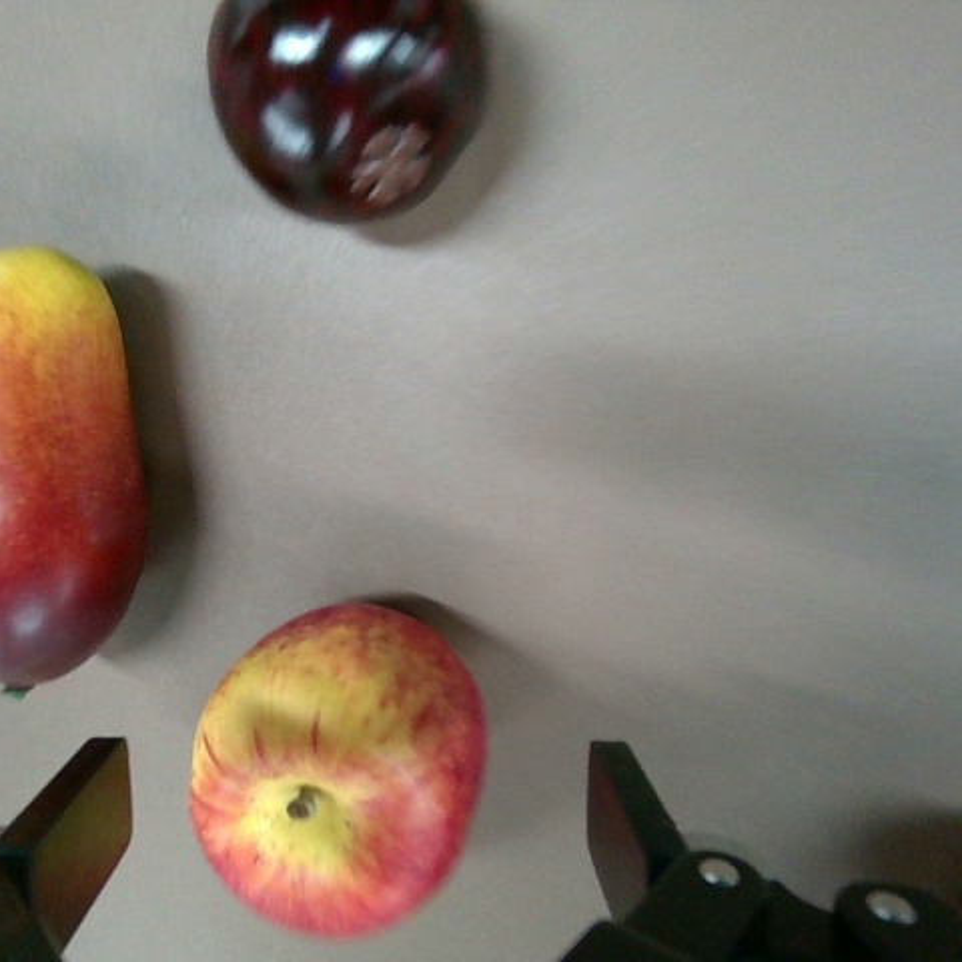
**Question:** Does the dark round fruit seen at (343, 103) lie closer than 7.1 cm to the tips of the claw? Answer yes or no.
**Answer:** No

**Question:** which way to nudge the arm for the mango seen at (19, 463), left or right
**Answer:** left

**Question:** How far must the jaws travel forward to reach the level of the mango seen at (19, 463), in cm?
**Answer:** 3.0

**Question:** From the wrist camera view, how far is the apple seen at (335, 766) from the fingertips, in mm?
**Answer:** 6

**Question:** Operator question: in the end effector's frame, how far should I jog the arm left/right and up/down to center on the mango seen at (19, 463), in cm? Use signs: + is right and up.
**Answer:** [-8.5, 6.6]

